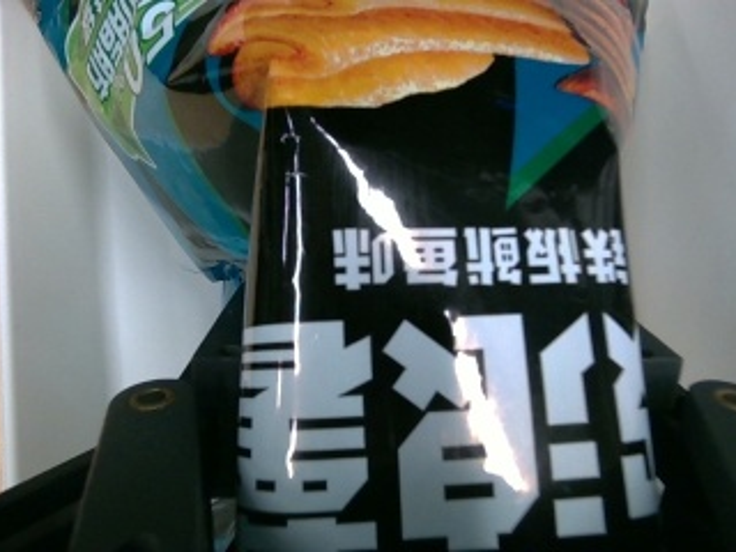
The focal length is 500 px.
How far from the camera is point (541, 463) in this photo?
0.203 feet

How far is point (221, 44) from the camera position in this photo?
0.070 metres

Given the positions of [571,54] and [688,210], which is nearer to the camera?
[571,54]

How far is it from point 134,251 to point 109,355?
33mm

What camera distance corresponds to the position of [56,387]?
133 mm

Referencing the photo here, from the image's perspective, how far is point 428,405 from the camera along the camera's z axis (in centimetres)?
6.2

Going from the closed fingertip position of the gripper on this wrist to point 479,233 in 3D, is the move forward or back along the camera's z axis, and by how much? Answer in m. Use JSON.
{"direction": "back", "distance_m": 0.048}

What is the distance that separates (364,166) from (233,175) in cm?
3.2

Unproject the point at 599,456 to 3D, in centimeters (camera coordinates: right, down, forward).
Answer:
(2.9, 2.3, 6.2)

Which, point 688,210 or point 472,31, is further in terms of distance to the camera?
point 688,210

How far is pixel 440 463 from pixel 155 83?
0.240 feet

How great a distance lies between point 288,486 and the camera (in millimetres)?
61

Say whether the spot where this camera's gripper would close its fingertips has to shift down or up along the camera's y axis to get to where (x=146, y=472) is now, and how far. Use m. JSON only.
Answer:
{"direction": "down", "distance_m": 0.017}

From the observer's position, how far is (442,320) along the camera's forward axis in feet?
0.207

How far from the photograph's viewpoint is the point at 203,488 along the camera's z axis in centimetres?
5.7

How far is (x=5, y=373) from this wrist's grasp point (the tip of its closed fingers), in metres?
0.099

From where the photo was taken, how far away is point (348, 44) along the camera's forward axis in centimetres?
6.7

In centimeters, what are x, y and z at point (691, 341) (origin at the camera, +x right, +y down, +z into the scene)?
(10.5, 2.1, 16.1)

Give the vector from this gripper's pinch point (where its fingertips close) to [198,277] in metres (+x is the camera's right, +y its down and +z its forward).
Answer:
(-0.063, -0.006, 0.048)

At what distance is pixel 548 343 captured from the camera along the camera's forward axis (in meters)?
0.064

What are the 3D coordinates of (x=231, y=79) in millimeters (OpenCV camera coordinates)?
(-20, -28, 72)

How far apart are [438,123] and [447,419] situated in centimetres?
3.8

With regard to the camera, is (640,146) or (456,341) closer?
(456,341)

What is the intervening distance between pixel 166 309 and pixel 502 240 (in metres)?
0.123

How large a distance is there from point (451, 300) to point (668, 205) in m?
0.136
